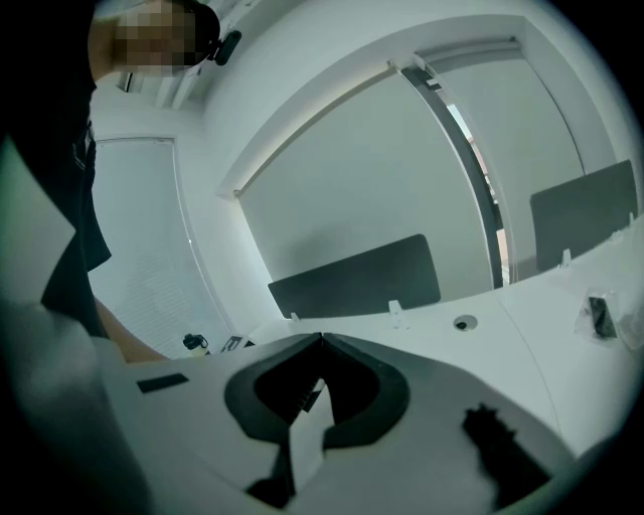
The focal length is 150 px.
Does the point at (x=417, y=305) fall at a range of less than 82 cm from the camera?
yep
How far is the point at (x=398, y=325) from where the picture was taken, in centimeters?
The point at (x=398, y=325) sits about 43.5 cm away.
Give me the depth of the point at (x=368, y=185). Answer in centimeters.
The point at (x=368, y=185) sits about 59.6 cm away.
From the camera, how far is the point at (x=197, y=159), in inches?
Its depth is about 37.4 in.
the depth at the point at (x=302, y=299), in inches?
Depth: 28.9 in.
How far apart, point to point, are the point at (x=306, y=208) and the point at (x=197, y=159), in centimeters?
115.4 cm
